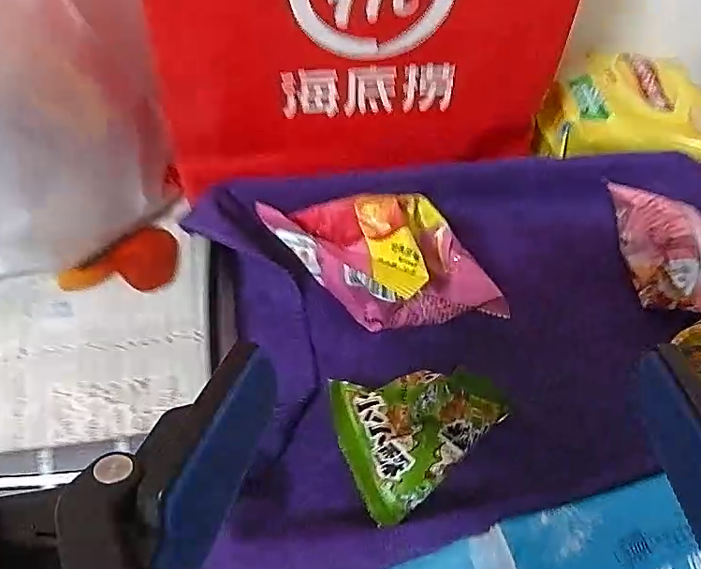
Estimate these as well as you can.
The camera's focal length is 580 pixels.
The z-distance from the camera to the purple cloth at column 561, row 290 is 32.2 cm.
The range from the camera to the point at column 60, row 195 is 28.3 cm.
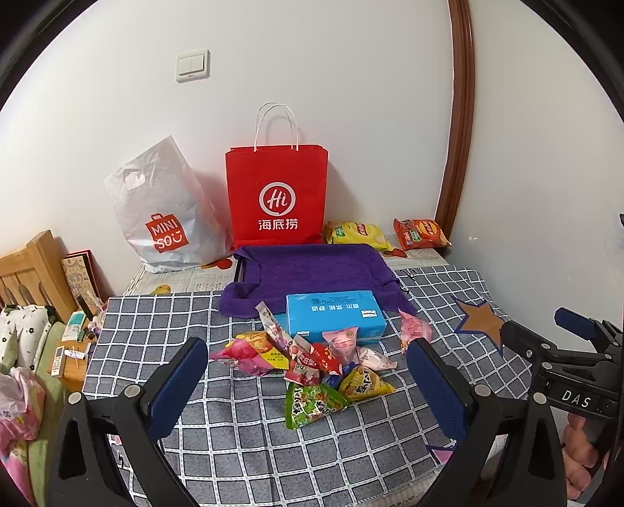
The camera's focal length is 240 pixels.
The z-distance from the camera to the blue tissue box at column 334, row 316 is 36.8 cm.
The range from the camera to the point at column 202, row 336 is 38.3 cm.
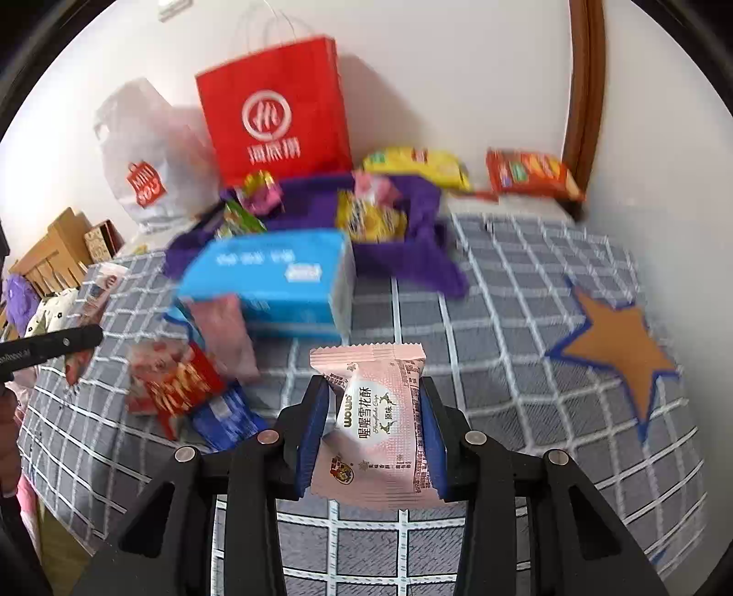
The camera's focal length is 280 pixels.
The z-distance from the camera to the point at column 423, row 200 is 33.9 cm.
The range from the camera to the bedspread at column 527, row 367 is 19.4 cm.
